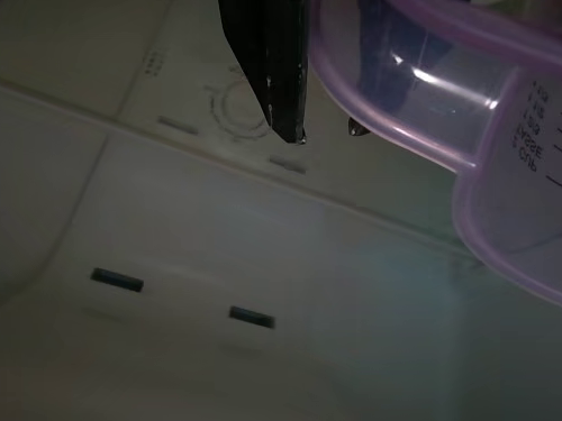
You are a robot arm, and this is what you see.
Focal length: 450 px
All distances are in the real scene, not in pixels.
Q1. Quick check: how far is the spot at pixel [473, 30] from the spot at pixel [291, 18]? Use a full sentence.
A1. The distance from the spot at pixel [473, 30] to the spot at pixel [291, 18] is 3.3 centimetres.

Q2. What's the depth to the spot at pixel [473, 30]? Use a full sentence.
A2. The camera is separated from the spot at pixel [473, 30] by 7.7 centimetres.

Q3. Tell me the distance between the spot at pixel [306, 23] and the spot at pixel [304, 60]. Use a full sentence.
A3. The distance separating the spot at pixel [306, 23] and the spot at pixel [304, 60] is roughly 0.7 centimetres.

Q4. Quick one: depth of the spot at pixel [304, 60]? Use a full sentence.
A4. The distance between the camera and the spot at pixel [304, 60] comes out to 8.1 centimetres.

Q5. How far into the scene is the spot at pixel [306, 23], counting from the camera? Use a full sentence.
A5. The spot at pixel [306, 23] lies at roughly 7.6 centimetres from the camera.

